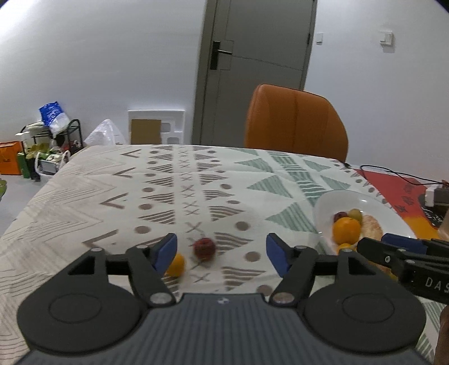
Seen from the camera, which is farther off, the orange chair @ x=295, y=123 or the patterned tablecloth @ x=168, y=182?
The orange chair.
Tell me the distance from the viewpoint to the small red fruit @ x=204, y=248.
Around 21.8 centimetres.
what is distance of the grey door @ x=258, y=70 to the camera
Around 147.3 centimetres.
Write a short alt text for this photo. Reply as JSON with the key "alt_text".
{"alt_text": "A robot gripper's black fingers reaching over a table with a patterned cloth, a few small round objects and a white plate"}
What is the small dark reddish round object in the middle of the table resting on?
the patterned tablecloth
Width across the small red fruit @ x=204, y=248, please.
Around 2.6 centimetres.
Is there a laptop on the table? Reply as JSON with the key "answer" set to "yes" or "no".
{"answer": "no"}
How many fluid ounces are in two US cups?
16 fluid ounces
